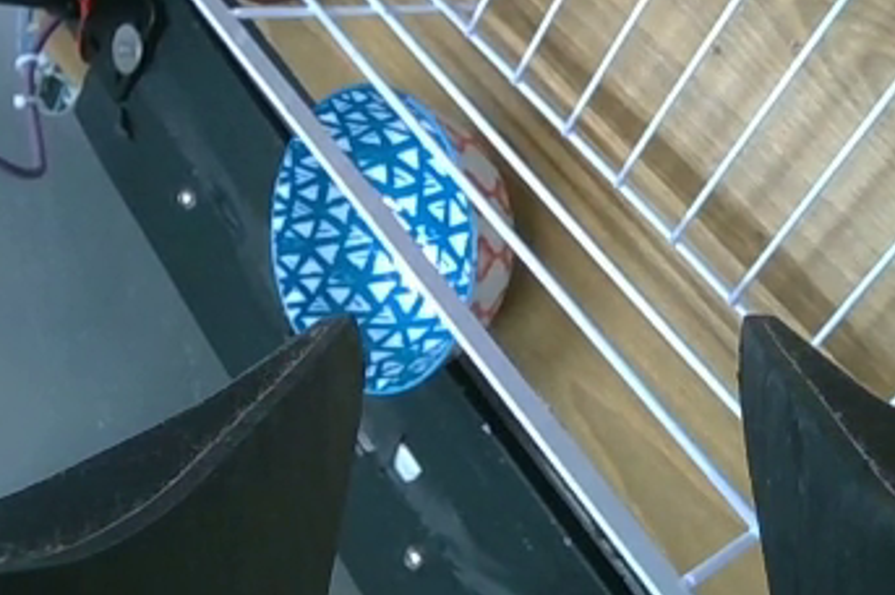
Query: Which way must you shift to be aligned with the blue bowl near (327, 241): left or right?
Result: left
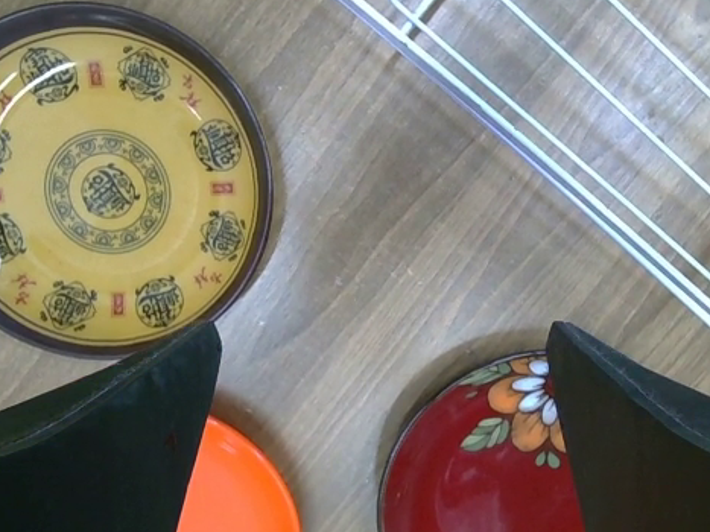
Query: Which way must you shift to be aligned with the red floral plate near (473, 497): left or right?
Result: right
